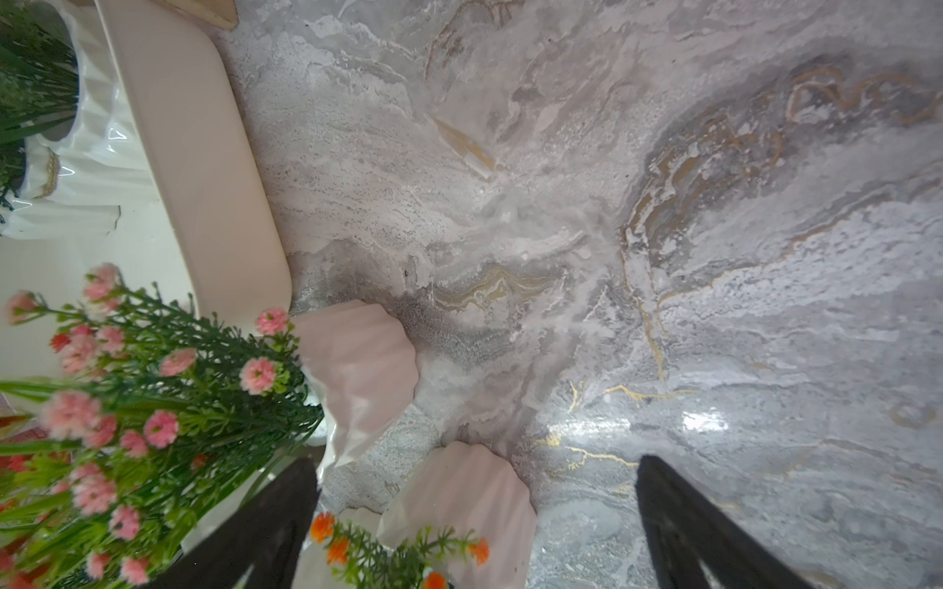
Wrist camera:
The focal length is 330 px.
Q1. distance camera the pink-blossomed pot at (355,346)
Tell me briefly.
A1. 193 millimetres from the camera.

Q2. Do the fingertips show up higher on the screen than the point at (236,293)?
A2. No.

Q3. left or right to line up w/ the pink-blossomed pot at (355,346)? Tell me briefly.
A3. Left for the pink-blossomed pot at (355,346).

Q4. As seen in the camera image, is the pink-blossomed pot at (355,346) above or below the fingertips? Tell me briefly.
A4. The pink-blossomed pot at (355,346) appears above the fingertips in the camera image.

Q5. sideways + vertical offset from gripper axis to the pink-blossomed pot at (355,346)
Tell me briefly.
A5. You'd move 70 millimetres left and 27 millimetres down.

